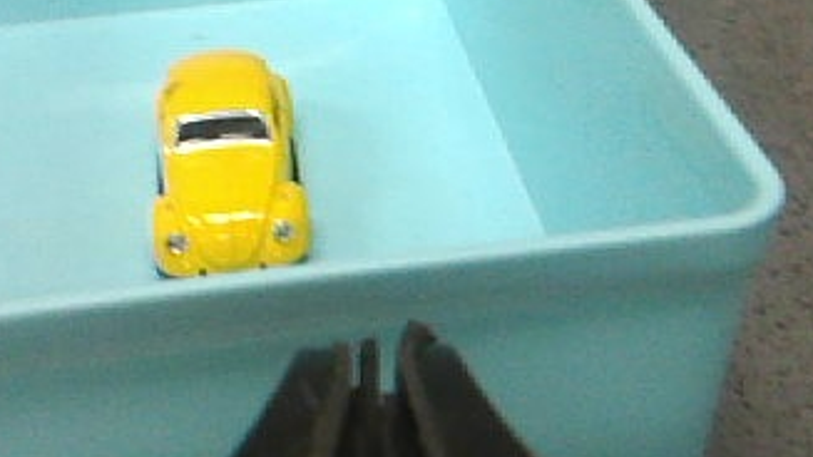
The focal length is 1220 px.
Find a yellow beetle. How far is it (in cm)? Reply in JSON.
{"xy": [232, 199], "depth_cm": 35.8}
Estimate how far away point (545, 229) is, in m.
0.375
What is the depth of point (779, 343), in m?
0.333
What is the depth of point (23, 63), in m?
0.484
